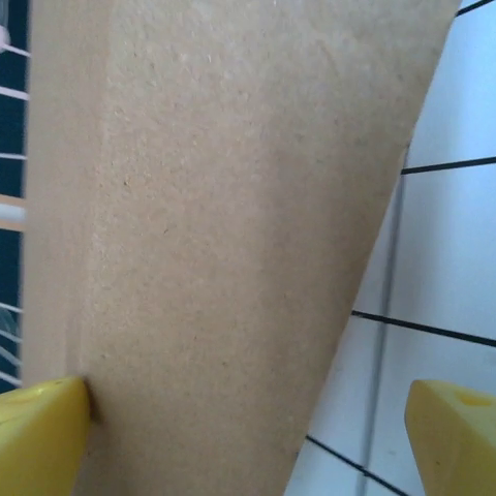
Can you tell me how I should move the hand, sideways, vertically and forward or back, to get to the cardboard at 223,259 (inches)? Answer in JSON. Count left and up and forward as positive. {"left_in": 0.2, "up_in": 1.4, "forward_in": 0.1}
